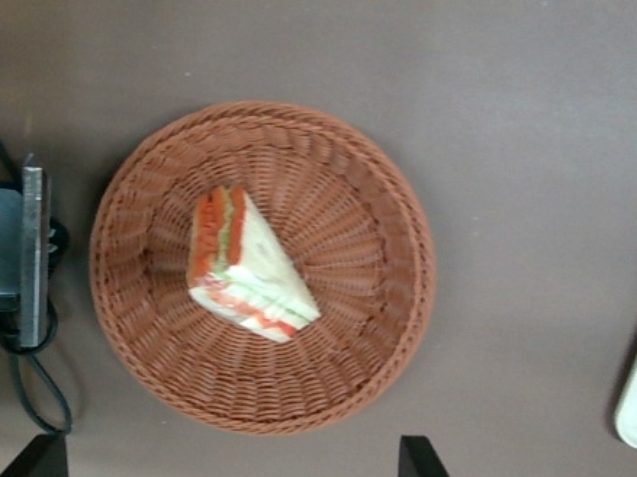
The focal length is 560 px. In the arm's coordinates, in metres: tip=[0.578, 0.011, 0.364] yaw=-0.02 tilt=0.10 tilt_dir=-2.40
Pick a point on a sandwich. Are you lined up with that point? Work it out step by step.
Sandwich: pixel (248, 271)
Where the gripper would land: (292, 229)
Gap right in the image ~ -0.025 m
Gap up in the image ~ -0.010 m
Image right, in the arm's axes = (cos(yaw), sin(yaw)) = (cos(-0.02), sin(-0.02)) = (1.000, -0.020)
Image up, in the arm's axes = (-sin(yaw), cos(yaw)) = (0.020, 1.000)
Move = gap right * image right + gap up * image up = -0.025 * (1.000, -0.020) + (-0.010) * (0.020, 1.000) = (-0.025, -0.009) m
New position = tip + move = (0.578, 0.011) + (-0.025, -0.009) = (0.553, 0.002) m
Distance to move = sqrt((-0.025)**2 + (-0.009)**2) = 0.027 m
Lined up (within 0.02 m)? 0.027 >= 0.02, so no
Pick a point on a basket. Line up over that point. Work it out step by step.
Basket: pixel (393, 341)
Where the gripper would land: (292, 229)
Gap right in the image ~ 0.090 m
Gap up in the image ~ -0.093 m
Image right, in the arm's axes = (cos(yaw), sin(yaw)) = (cos(-0.02), sin(-0.02)) = (1.000, -0.020)
Image up, in the arm's axes = (-sin(yaw), cos(yaw)) = (0.020, 1.000)
Move = gap right * image right + gap up * image up = 0.090 * (1.000, -0.020) + (-0.093) * (0.020, 1.000) = (0.088, -0.095) m
New position = tip + move = (0.578, 0.011) + (0.088, -0.095) = (0.666, -0.084) m
Distance to move = sqrt(0.088**2 + (-0.095)**2) = 0.129 m
Lined up already (within 0.02 m)? 0.129 >= 0.02, so no
